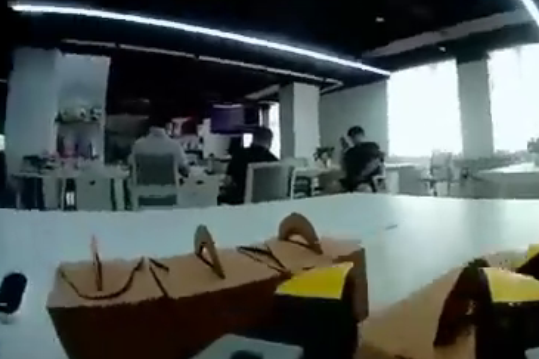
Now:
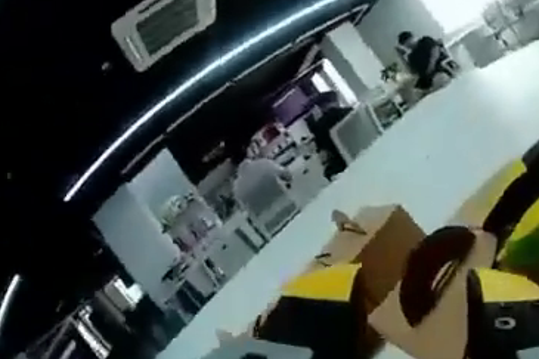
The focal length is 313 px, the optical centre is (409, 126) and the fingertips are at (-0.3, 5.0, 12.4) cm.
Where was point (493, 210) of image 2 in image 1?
[528, 263]
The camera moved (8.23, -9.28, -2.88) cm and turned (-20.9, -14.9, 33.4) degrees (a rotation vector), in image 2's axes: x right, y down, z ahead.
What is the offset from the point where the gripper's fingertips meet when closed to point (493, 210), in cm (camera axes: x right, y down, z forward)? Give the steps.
In image 1: (528, 263)
Lens distortion: significant, but it mostly cancels in the depth
Corrected for the turn = (528, 263) rotated by (20.9, 14.9, -33.4) degrees = (653, 38)
Disparity in y = 38 − 210 = -172 px
Pixels from centre = 38 − 126 = -88 px
Depth = (focal length × move down − pixels from centre × move ahead) / disparity = (313 × (-9.28) − (-88) × (-2.88)) / (-172) = (-2904.64 − 253.44) / (-172) = -3158.08 / (-172) = 18.4 cm
Right of the camera ≈ 5.2 cm
Down from the camera ≈ 5.1 cm
From the fingertips = (right, down, depth) − fingertips = (5.2, 5.1, 18.4) − (-0.3, 5.0, 12.4) = (5.5, 0.1, 6.0) cm
Between the fingers? no
